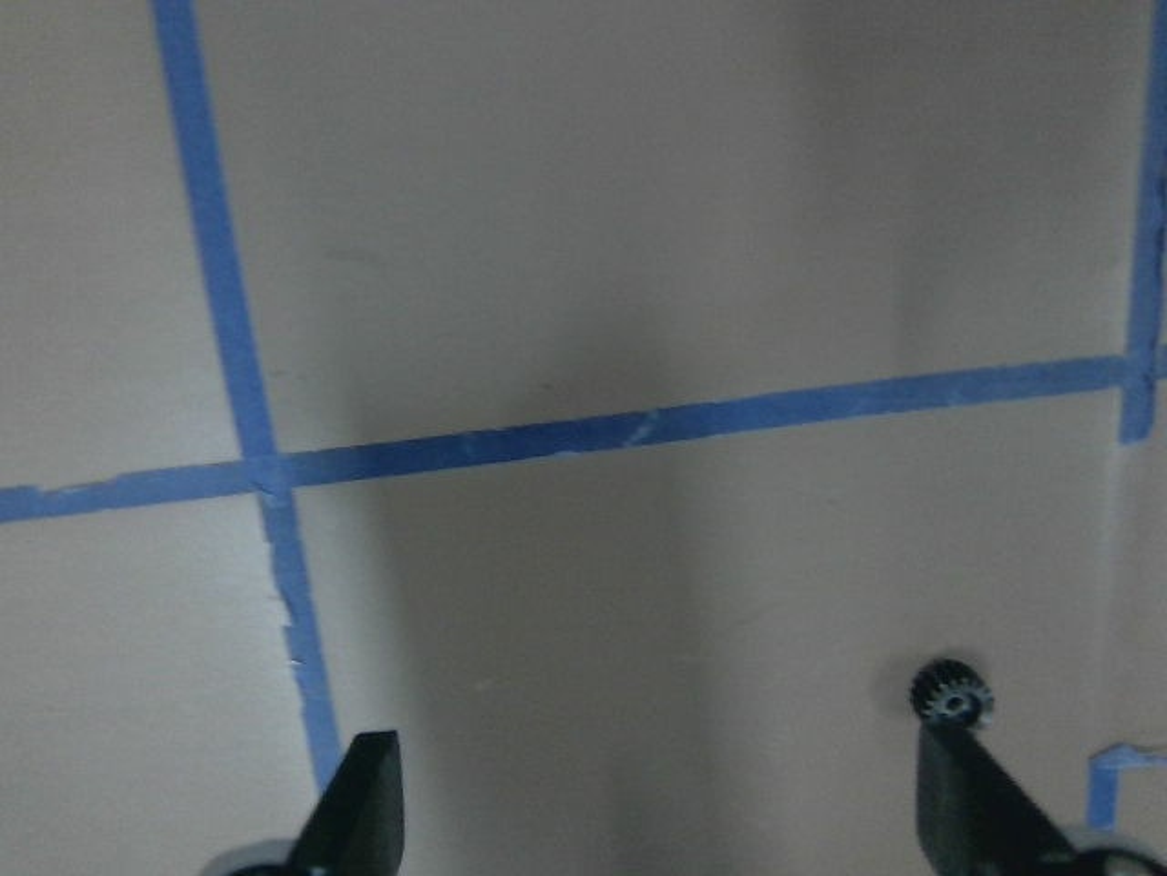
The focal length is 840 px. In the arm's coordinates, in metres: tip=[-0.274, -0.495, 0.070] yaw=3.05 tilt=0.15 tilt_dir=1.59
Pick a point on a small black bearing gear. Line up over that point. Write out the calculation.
Small black bearing gear: at (950, 694)
Going straight down, the gripper lands at: (628, 574)
Offset right in the picture: about 0.093 m
Offset up in the picture: about -0.038 m
Picture right, in the arm's axes = (cos(yaw), sin(yaw)) = (cos(3.05), sin(3.05)) = (-0.996, 0.091)
Picture up, in the arm's axes = (-sin(yaw), cos(yaw)) = (-0.091, -0.996)
Move = offset right * picture right + offset up * picture up = 0.093 * (-0.996, 0.091) + (-0.038) * (-0.091, -0.996) = (-0.089, 0.046) m
New position = tip + move = (-0.274, -0.495) + (-0.089, 0.046) = (-0.363, -0.449) m
Length of the move = sqrt((-0.089)^2 + 0.046^2) = 0.100 m
Lined up to begin with (within 0.02 m)? 0.100 >= 0.02, so no
